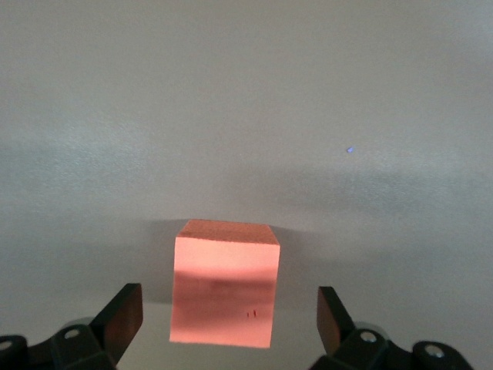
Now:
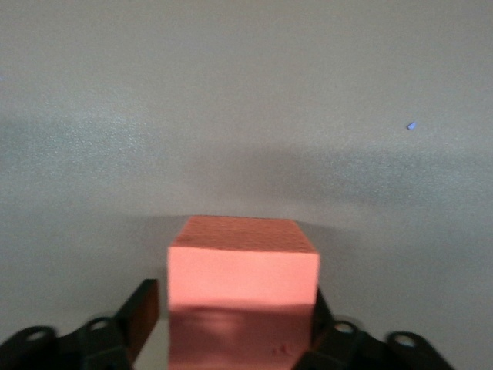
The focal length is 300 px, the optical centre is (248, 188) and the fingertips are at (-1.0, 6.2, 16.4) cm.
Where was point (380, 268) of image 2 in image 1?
[330, 260]
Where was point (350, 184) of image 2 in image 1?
[305, 194]
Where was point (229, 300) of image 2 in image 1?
[217, 275]
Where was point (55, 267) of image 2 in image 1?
[75, 261]
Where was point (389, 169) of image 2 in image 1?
[334, 183]
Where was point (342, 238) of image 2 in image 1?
[300, 237]
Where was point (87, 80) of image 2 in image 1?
[101, 117]
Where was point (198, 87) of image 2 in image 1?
[186, 122]
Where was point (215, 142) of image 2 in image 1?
[200, 164]
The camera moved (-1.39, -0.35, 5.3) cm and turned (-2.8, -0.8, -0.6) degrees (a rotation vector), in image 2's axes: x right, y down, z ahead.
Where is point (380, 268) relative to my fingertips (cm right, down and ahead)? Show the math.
Match in image 1: (330, 260)
Lens distortion: small
Without the rotation = (330, 260) rotated by (2.8, 0.8, 0.6) degrees = (333, 246)
Shift in x = 333 - 380 = -47 px
Pixels from centre = 333 - 248 = 85 px
Depth = (focal length * move right - pixels from centre * move ahead) / shift = (300 * (-1.39) - 85 * 5.3) / (-47) = (-417 - 450.5) / (-47) = -867.5 / (-47) = 18.5 cm
Right of the camera = (x - centre x) * depth / focal length = (380 - 248) * 18.5 / 300 = 8.1 cm
Down from the camera = (y - centre y) * depth / focal length = (268 - 188) * 18.5 / 300 = 4.9 cm
From the fingertips = (right, down, depth) - fingertips = (8.1, 4.9, 18.5) - (-1.0, 6.2, 16.4) = (9.1, -1.3, 2.1) cm
Between the fingers? no
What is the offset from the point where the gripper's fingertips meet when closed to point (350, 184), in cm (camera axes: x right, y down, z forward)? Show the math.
Match in image 1: (305, 194)
Lens distortion: small
Without the rotation = (305, 194) rotated by (2.8, 0.8, 0.6) degrees = (309, 180)
Shift in x = 309 - 350 = -41 px
Pixels from centre = 309 - 248 = 61 px
Depth = (focal length * move right - pixels from centre * move ahead) / shift = (300 * (-1.39) - 61 * 5.3) / (-41) = (-417 - 323.3) / (-41) = -740.3 / (-41) = 18.1 cm
Right of the camera = (x - centre x) * depth / focal length = (350 - 248) * 18.1 / 300 = 6.2 cm
Down from the camera = (y - centre y) * depth / focal length = (184 - 188) * 18.1 / 300 = -0.2 cm
From the fingertips = (right, down, depth) - fingertips = (6.2, -0.2, 18.1) - (-1.0, 6.2, 16.4) = (7.2, -6.4, 1.7) cm
Between the fingers? no
